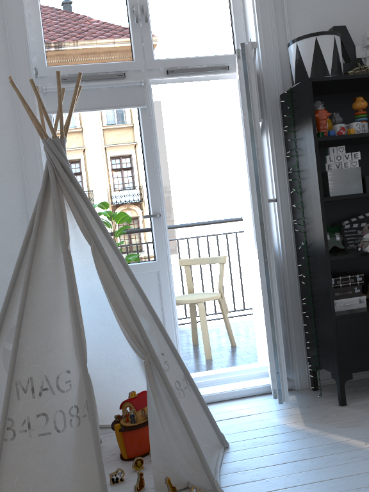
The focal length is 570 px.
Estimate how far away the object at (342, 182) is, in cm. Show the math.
Edges: (322, 183), (361, 179)
Real size ≈ 20.9 cm
Size in pixels = sqrt((361 - 322)^2 + (183 - 179)^2) = 39 px
Depth = focal length * real size / size in pixels = 570 * 20.9 / 39 = 305.5 cm
